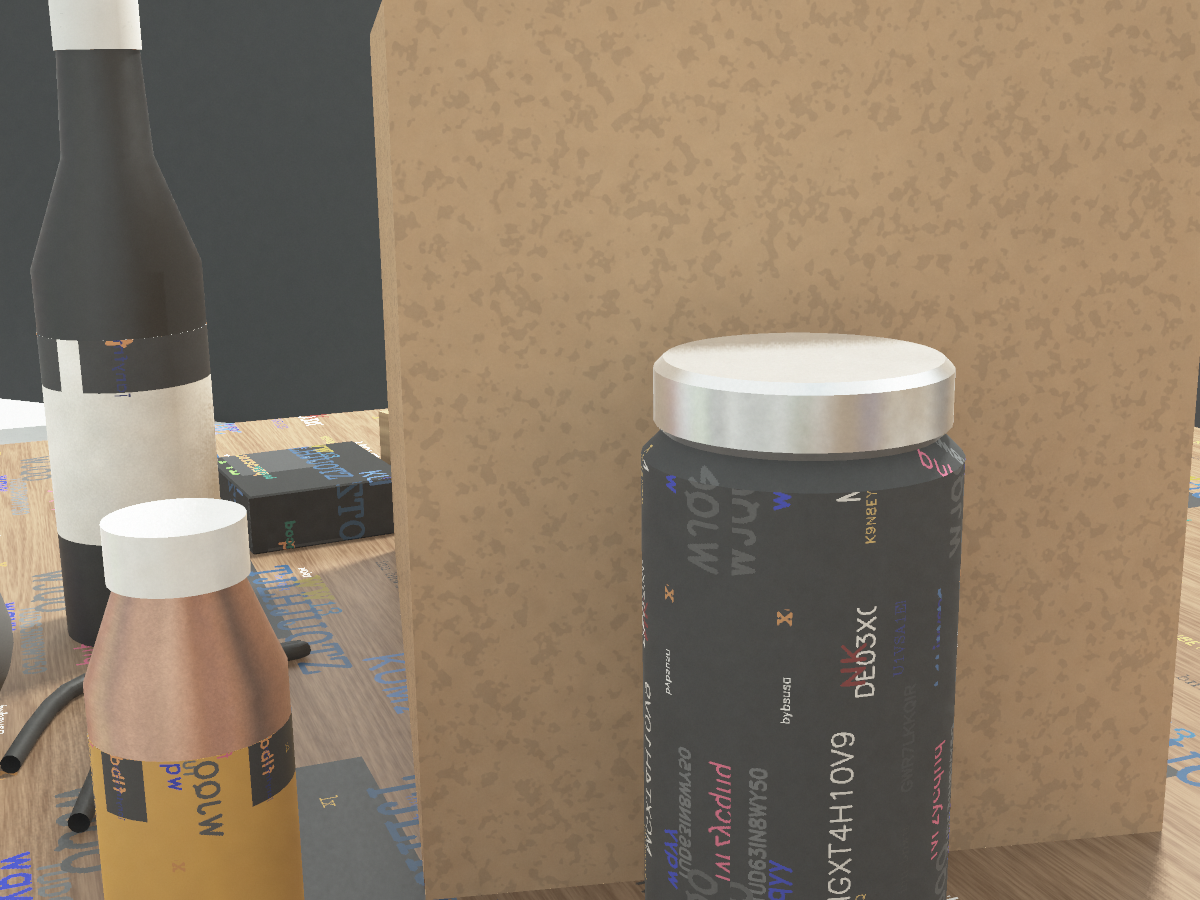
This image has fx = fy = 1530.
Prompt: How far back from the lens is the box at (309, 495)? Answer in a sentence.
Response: It's 677 mm away.

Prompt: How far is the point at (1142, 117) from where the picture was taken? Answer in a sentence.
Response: It's about 368 mm away.

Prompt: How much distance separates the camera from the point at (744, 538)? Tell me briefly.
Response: Looks like 289 mm.

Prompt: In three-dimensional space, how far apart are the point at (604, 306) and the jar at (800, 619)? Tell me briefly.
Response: approx 102 mm

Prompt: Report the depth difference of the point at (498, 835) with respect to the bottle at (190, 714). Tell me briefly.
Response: Just about 75 mm.

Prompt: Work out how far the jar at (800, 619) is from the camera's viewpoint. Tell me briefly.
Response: Somewhere near 290 mm.

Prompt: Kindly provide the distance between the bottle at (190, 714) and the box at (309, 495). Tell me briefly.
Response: 371 mm or so.

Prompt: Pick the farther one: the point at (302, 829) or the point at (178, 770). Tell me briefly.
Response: The point at (302, 829).

